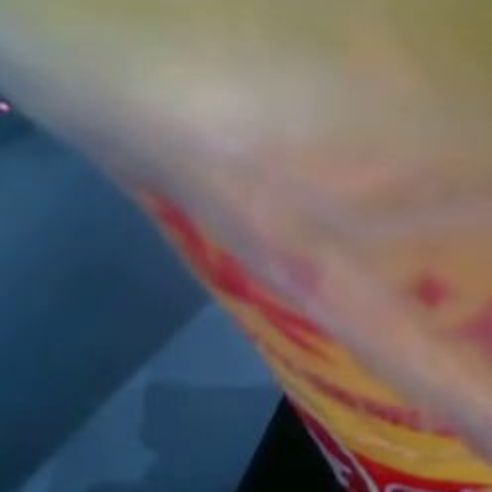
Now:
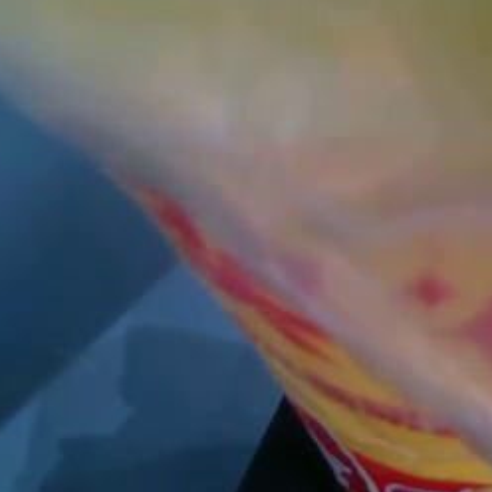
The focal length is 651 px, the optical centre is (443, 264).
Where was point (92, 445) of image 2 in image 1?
out of view
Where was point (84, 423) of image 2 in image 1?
[108, 471]
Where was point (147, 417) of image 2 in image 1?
[167, 464]
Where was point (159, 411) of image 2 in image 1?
[178, 458]
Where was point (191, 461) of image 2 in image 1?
out of view
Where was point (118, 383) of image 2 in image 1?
[139, 433]
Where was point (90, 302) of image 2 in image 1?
[113, 356]
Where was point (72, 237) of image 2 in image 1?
[95, 295]
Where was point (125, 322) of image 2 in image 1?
[146, 374]
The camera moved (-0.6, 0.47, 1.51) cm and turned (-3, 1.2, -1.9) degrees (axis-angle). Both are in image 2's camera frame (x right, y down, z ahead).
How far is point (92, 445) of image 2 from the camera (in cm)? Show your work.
Same point in image 1: out of view, so can't triangulate
Depth by eye ≈ 20.3 cm
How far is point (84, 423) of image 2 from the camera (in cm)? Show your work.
Same point in image 1: (108, 471)
Lens distortion: small
Corrected for the turn = (108, 471) rotated by (3, -1.2, 1.9) degrees = (90, 425)
Parallax in x = 90 − 84 = 6 px, too small to triangulate
Depth by eye ≈ 20.6 cm
